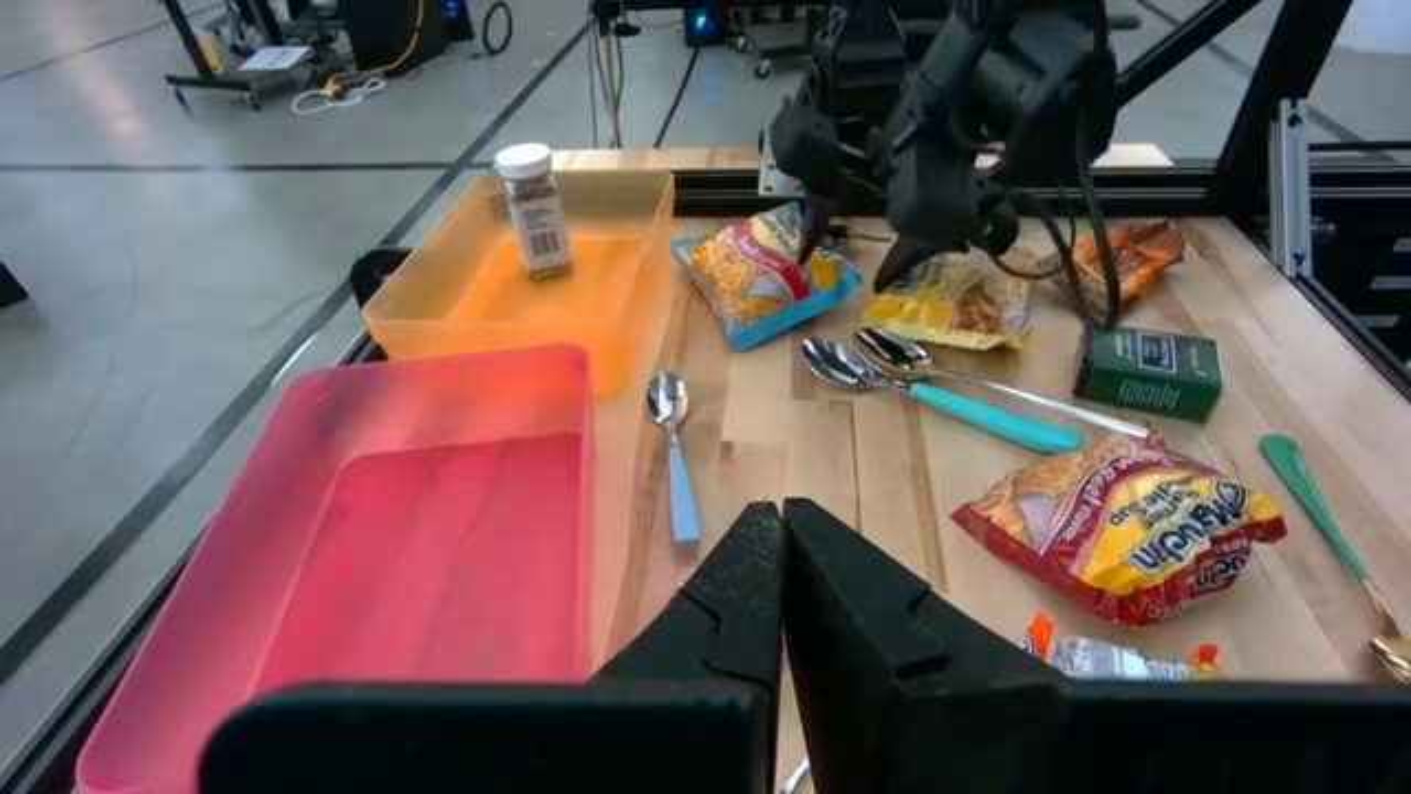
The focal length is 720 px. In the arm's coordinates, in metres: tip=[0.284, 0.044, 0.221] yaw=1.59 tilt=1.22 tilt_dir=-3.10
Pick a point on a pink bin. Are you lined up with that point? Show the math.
Pink bin: pixel (389, 565)
Where the gripper would land if lowered straight down: below the picture
Gap right in the picture ≈ -0.214 m
Gap up in the picture ≈ 0.182 m
Picture right, in the arm's axes = (cos(yaw), sin(yaw)) = (cos(1.59), sin(1.59)) = (-0.019, 1.000)
Picture up, in the arm's axes = (-sin(yaw), cos(yaw)) = (-1.000, -0.019)
Move = gap right * picture right + gap up * picture up = -0.214 * (-0.019, 1.000) + 0.182 * (-1.000, -0.019) = (-0.178, -0.217) m
Goal = tip + move = (0.284, 0.044) + (-0.178, -0.217) = (0.106, -0.173) m
Length of the move = sqrt((-0.178)^2 + (-0.217)^2) = 0.281 m
Lined up (within 0.02 m)? 0.281 >= 0.02, so no
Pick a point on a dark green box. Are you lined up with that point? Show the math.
Dark green box: pixel (1149, 371)
Where the gripper would land if lowered straight down: below the picture
Gap right in the picture ≈ 0.258 m
Gap up in the picture ≈ 0.292 m
Picture right, in the arm's axes = (cos(yaw), sin(yaw)) = (cos(1.59), sin(1.59)) = (-0.019, 1.000)
Picture up, in the arm's axes = (-sin(yaw), cos(yaw)) = (-1.000, -0.019)
Move = gap right * picture right + gap up * picture up = 0.258 * (-0.019, 1.000) + 0.292 * (-1.000, -0.019) = (-0.297, 0.252) m
Goal = tip + move = (0.284, 0.044) + (-0.297, 0.252) = (-0.013, 0.296) m
Length of the move = sqrt((-0.297)^2 + 0.252^2) = 0.390 m
Lined up (within 0.02 m)? 0.390 >= 0.02, so no
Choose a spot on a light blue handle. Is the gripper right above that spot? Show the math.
Light blue handle: pixel (1026, 431)
Where the gripper would land if lowered straight down: below the picture
Gap right in the picture ≈ 0.172 m
Gap up in the picture ≈ 0.261 m
Picture right, in the arm's axes = (cos(yaw), sin(yaw)) = (cos(1.59), sin(1.59)) = (-0.019, 1.000)
Picture up, in the arm's axes = (-sin(yaw), cos(yaw)) = (-1.000, -0.019)
Move = gap right * picture right + gap up * picture up = 0.172 * (-0.019, 1.000) + 0.261 * (-1.000, -0.019) = (-0.264, 0.167) m
Goal = tip + move = (0.284, 0.044) + (-0.264, 0.167) = (0.020, 0.211) m
Length of the move = sqrt((-0.264)^2 + 0.167^2) = 0.312 m
Lined up (within 0.02 m)? 0.312 >= 0.02, so no
